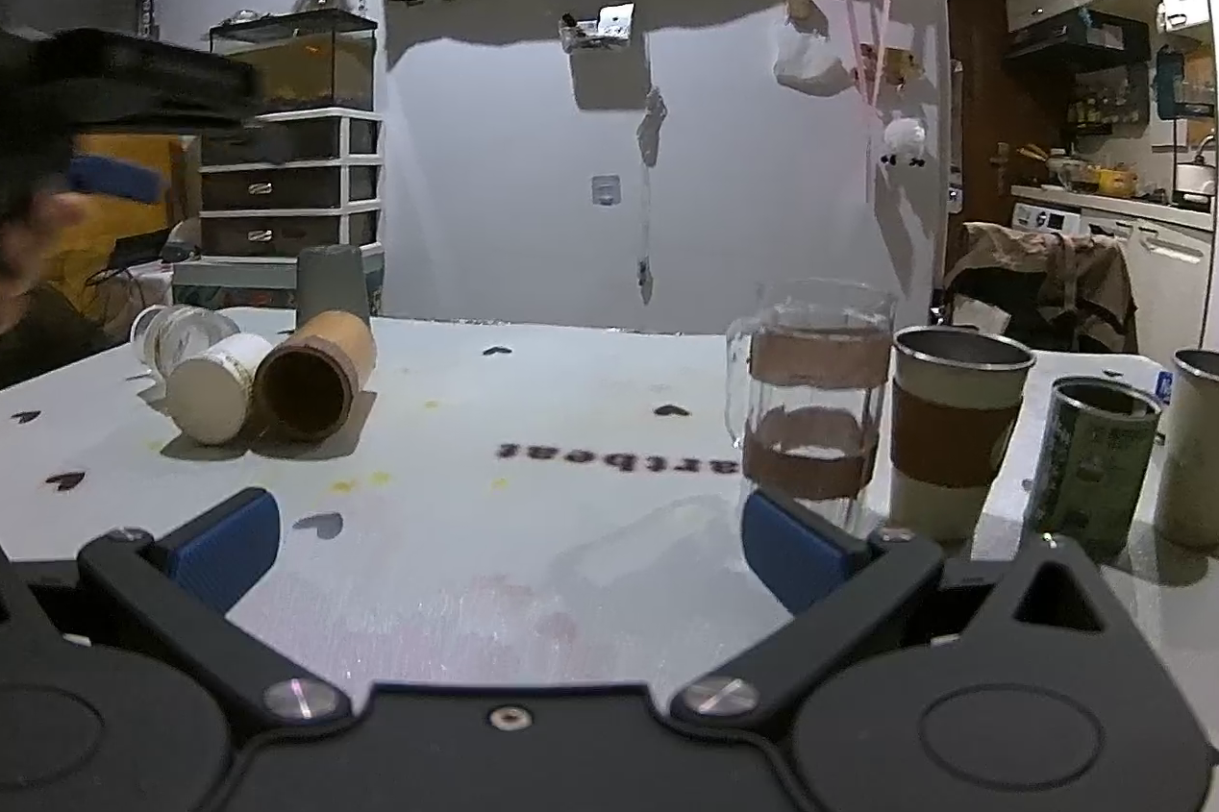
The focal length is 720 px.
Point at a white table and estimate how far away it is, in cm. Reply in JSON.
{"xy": [550, 419], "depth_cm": 51.7}
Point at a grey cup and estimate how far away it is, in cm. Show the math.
Location: (334, 289)
Opposite edges: (295, 288), (367, 282)
Apparent size = √((367 − 295)² + (288 − 282)²) = 72 px
Real size ≈ 6.4 cm
Depth = focal length × real size / apparent size = 720 × 6.4 / 72 = 64.0 cm
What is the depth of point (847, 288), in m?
0.361
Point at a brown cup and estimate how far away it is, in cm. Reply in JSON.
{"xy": [314, 381], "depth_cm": 49.8}
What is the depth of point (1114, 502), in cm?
26.4
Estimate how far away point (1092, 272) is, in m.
1.041
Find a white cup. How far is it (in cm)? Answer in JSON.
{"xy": [213, 395], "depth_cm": 44.7}
